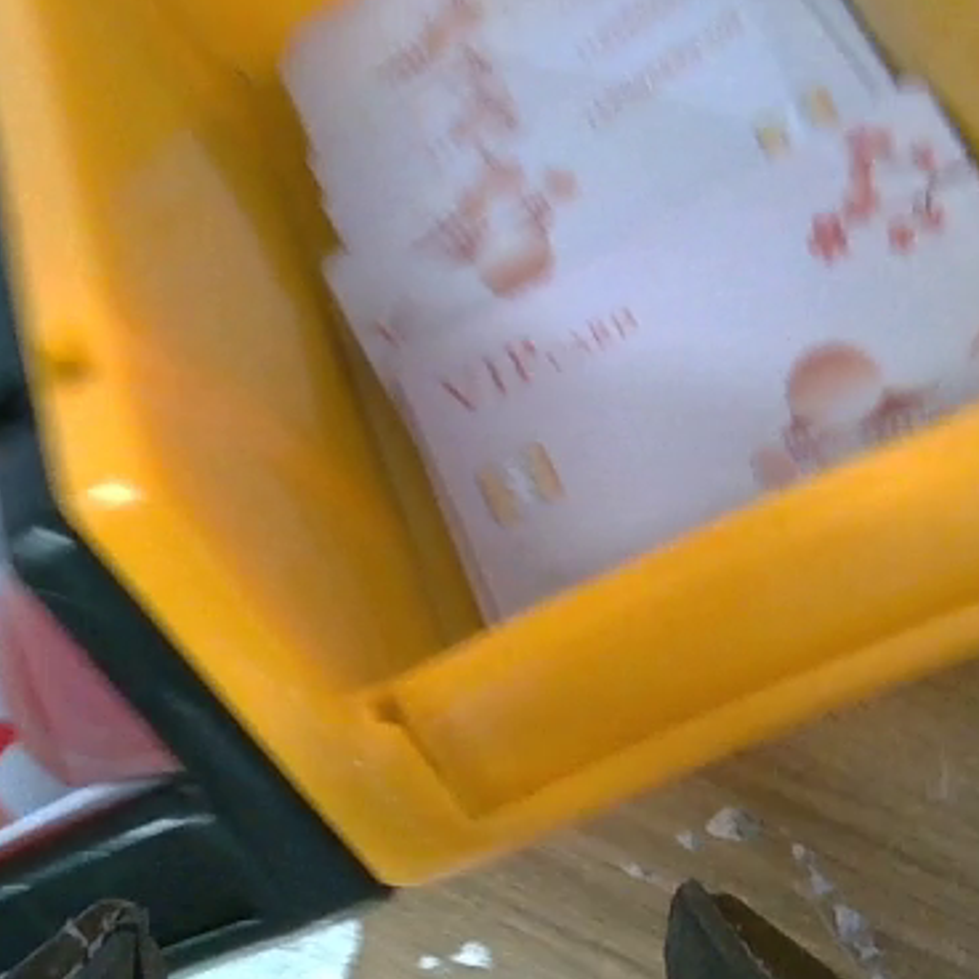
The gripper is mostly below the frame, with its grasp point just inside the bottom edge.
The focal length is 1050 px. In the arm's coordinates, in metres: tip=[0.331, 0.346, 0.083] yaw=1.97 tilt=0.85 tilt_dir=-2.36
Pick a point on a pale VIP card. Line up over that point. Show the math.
Pale VIP card: at (852, 291)
Spot straight below the gripper: (592, 948)
Error right in the picture ≈ 0.048 m
Error up in the picture ≈ 0.087 m
Picture right, in the arm's axes = (cos(yaw), sin(yaw)) = (cos(1.97), sin(1.97)) = (-0.389, 0.921)
Picture up, in the arm's axes = (-sin(yaw), cos(yaw)) = (-0.921, -0.389)
Move = error right * picture right + error up * picture up = 0.048 * (-0.389, 0.921) + 0.087 * (-0.921, -0.389) = (-0.099, 0.010) m
New position = tip + move = (0.331, 0.346) + (-0.099, 0.010) = (0.232, 0.356) m
Distance to move = sqrt((-0.099)^2 + 0.010^2) = 0.100 m
Lined up before the move (within 0.02 m)? 0.100 >= 0.02, so no
